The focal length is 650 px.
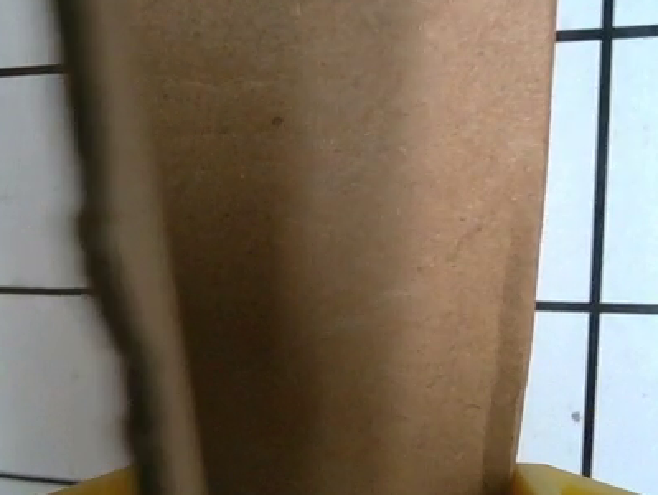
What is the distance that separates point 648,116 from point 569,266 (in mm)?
60

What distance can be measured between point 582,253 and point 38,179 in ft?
0.768

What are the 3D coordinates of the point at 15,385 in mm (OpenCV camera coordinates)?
(-155, 68, 321)

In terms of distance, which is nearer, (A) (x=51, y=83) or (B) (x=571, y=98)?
(B) (x=571, y=98)

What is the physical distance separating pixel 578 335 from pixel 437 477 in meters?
0.186

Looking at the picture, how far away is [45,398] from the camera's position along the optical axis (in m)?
0.318

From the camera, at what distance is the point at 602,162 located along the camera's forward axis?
23.5 centimetres

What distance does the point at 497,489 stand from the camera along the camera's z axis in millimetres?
86

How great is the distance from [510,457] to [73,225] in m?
0.254

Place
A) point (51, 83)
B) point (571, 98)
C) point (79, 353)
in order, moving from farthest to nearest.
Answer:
point (79, 353)
point (51, 83)
point (571, 98)

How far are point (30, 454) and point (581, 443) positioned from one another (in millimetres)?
263

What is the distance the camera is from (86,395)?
0.312m

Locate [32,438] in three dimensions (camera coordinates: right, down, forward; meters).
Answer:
(-0.149, 0.096, 0.325)

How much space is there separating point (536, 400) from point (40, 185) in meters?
0.234

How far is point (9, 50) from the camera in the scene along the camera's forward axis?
11.24 inches

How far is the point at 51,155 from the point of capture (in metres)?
0.291

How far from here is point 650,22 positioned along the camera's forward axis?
0.222 meters

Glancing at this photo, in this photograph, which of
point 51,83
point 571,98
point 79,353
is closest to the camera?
point 571,98

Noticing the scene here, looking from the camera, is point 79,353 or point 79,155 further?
point 79,353

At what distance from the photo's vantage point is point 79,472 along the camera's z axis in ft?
1.057

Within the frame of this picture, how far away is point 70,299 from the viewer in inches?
11.93

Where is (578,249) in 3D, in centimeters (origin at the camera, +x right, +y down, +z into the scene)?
(9.3, 0.1, 24.3)
